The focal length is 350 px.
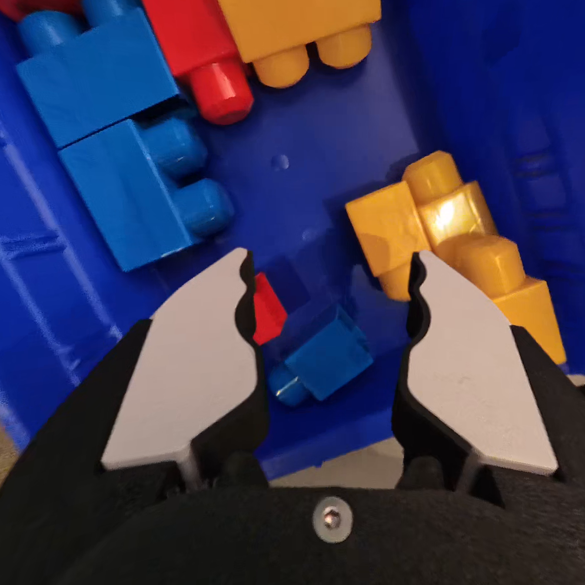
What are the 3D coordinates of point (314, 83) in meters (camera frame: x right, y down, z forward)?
(0.013, -0.112, 0.181)

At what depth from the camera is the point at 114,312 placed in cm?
17.9

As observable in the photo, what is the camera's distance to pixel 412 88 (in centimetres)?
17.4

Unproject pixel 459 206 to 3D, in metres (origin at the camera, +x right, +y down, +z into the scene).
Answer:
(0.082, -0.042, 0.157)

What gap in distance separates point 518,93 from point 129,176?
17.0cm

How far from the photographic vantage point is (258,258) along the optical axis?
8.23 inches

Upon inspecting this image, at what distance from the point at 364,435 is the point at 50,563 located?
14.5 cm

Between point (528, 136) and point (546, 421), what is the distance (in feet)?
0.361

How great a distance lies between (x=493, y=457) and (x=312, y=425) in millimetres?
138

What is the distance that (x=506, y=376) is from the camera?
0.072 meters

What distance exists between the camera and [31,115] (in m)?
0.173

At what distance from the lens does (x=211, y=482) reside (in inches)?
2.89

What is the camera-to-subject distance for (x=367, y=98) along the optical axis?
0.179 m

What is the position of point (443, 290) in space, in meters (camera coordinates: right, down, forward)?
(0.046, -0.001, 0.099)

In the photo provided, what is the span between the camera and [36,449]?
0.069m

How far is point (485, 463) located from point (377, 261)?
11.9cm

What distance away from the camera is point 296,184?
19.5 centimetres

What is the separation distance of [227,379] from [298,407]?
0.139 metres
